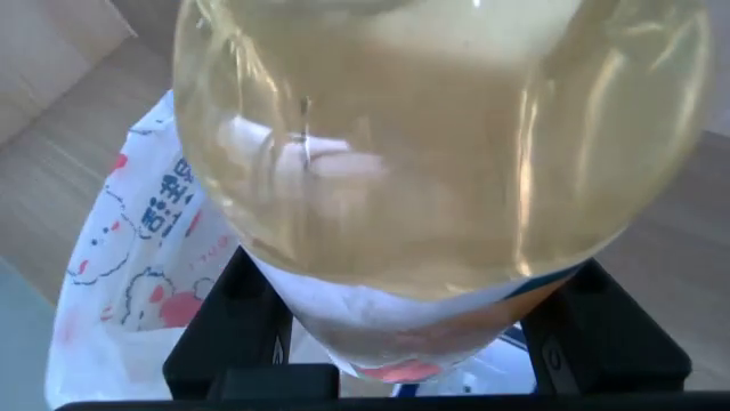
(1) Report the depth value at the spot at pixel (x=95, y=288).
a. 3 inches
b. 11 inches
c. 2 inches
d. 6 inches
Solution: b
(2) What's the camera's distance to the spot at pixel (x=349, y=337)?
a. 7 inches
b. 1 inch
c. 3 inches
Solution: c
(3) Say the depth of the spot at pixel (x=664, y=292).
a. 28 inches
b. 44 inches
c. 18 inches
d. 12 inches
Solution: d
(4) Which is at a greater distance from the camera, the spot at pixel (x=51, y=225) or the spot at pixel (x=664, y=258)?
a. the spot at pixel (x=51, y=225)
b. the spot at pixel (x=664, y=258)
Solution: a
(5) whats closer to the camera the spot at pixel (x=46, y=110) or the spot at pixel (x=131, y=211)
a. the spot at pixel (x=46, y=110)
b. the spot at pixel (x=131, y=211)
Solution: b
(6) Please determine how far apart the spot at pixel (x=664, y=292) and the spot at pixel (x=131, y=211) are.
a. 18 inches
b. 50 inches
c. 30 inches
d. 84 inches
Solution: a
